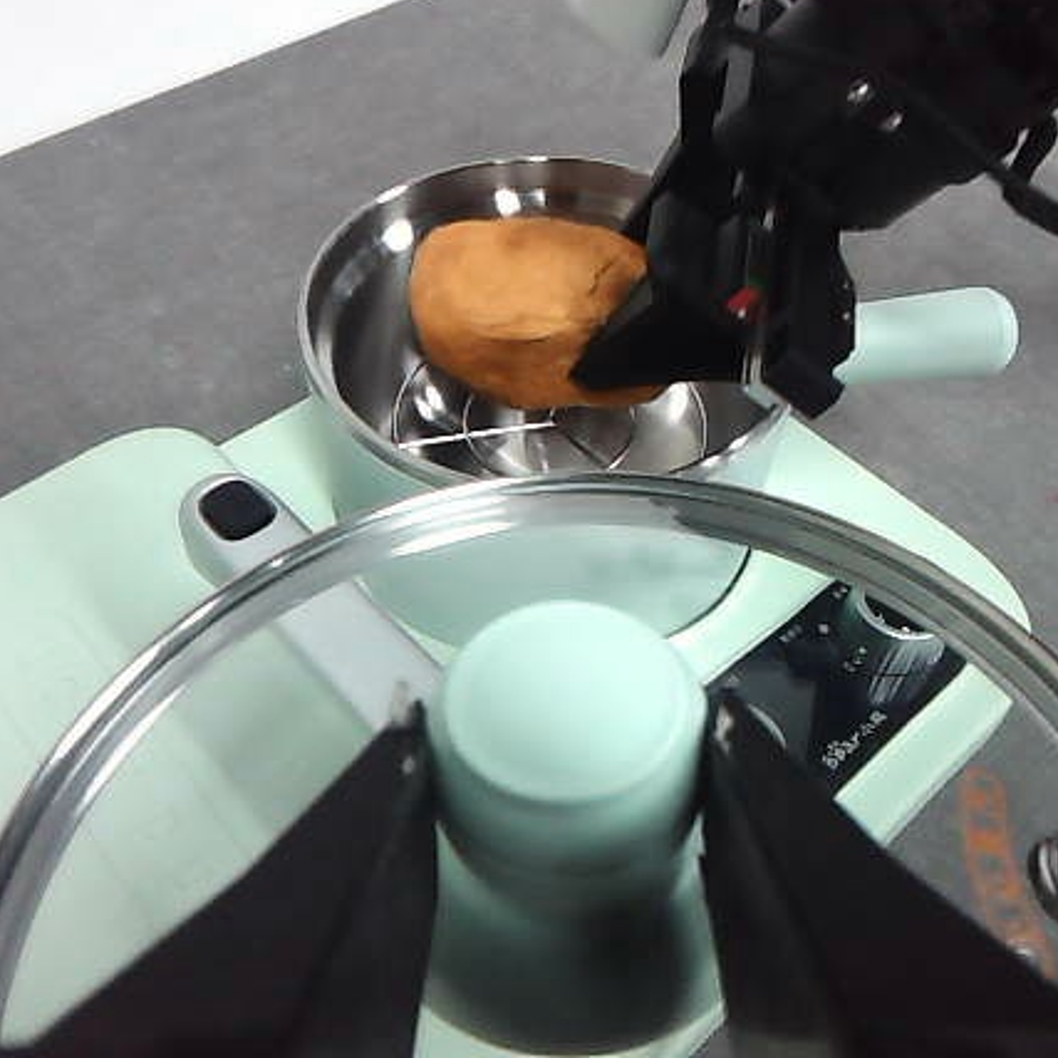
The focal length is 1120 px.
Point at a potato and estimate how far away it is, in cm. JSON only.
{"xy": [511, 310], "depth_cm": 34.0}
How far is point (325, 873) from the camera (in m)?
0.085
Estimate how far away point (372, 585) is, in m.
0.340
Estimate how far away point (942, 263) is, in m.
0.594
